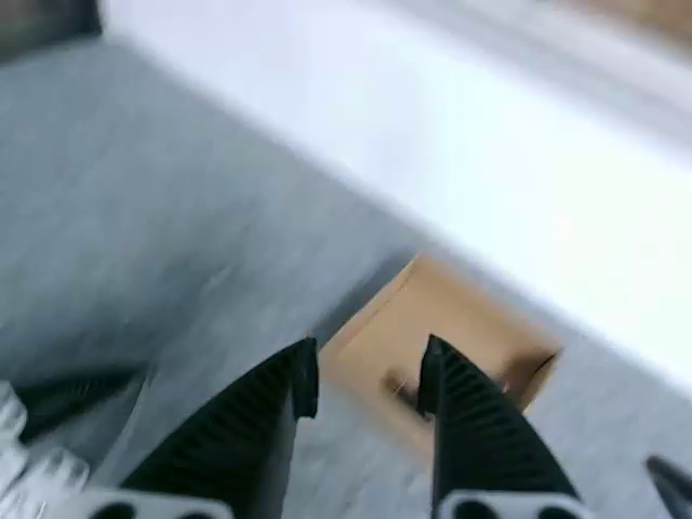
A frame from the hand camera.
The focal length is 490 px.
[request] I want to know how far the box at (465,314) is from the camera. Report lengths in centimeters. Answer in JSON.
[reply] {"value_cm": 47.3}
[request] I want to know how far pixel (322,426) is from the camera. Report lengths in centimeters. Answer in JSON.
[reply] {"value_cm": 38.9}
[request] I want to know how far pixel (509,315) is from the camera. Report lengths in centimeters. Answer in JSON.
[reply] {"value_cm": 43.6}
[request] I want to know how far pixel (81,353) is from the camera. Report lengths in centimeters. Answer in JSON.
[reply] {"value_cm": 39.0}
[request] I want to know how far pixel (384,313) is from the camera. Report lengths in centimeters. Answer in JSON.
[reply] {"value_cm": 46.7}
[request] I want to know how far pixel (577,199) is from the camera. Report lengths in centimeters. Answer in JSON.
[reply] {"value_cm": 43.6}
